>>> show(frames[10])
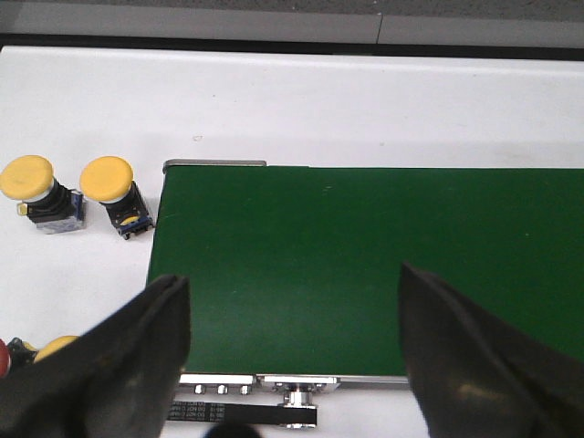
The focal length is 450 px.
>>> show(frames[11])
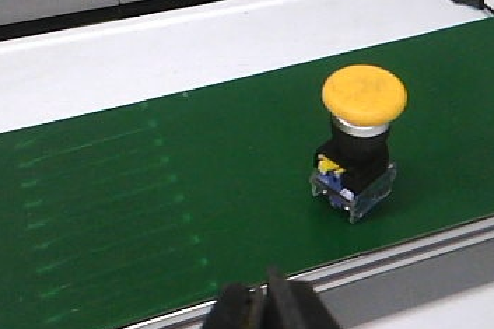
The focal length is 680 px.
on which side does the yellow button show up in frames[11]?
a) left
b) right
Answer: b) right
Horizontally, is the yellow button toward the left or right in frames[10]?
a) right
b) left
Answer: b) left
